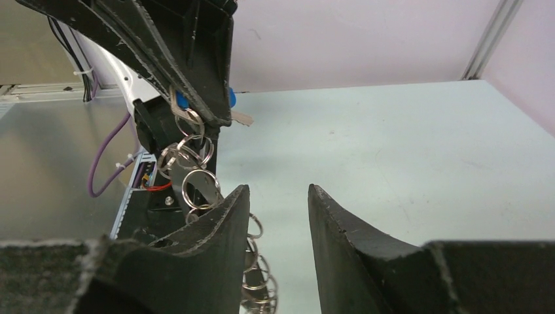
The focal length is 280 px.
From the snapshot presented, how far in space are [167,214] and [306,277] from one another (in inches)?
9.30

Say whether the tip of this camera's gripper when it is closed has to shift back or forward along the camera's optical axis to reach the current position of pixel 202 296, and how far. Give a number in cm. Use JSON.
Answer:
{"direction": "back", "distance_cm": 8.8}

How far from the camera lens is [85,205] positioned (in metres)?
0.464

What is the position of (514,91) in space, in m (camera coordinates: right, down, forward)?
(0.570, -0.161, 0.675)

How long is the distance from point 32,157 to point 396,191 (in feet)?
2.263

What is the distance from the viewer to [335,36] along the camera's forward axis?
69.2cm

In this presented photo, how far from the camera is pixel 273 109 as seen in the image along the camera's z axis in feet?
2.148

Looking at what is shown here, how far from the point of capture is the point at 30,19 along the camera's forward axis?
0.618m

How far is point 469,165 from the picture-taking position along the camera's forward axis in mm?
528

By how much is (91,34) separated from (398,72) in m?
0.784

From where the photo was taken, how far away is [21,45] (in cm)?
65.6

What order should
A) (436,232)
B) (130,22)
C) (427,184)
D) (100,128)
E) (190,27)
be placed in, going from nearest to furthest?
(130,22)
(190,27)
(436,232)
(427,184)
(100,128)

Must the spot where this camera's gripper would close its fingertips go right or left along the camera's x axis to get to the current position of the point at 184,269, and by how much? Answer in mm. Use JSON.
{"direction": "left", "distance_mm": 16}

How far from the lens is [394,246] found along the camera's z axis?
69 mm

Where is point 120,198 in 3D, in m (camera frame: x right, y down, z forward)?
(-0.269, 0.068, 0.474)

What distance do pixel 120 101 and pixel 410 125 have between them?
0.674 m

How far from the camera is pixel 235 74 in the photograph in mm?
743

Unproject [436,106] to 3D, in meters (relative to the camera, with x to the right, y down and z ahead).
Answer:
(0.371, -0.121, 0.661)

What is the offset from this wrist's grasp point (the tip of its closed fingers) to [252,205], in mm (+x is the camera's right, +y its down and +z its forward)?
(-44, 61, 316)

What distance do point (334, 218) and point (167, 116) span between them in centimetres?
37.2

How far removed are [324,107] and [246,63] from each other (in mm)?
235

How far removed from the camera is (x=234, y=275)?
0.313ft

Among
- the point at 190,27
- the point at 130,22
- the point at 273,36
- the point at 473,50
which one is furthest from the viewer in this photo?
the point at 473,50

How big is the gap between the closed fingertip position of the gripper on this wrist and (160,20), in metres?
0.112

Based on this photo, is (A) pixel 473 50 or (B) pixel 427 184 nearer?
(B) pixel 427 184

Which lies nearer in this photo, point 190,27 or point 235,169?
point 190,27
